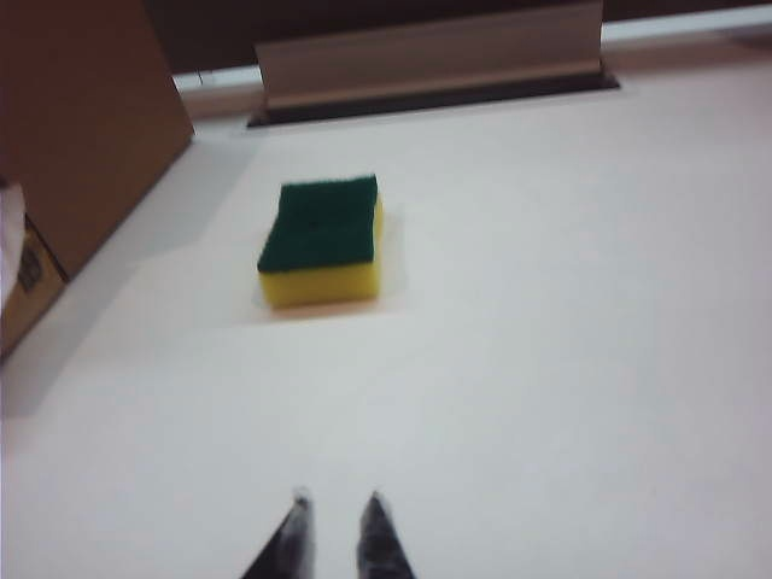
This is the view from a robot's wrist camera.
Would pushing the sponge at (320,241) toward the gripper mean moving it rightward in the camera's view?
Yes

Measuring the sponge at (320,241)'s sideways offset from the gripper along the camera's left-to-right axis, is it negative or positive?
Negative

